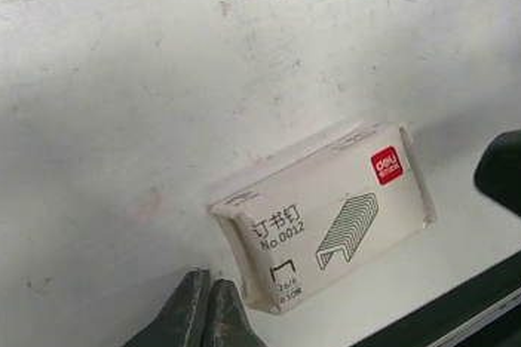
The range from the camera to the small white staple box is 14.7 centimeters.
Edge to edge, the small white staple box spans 3.1 centimeters.
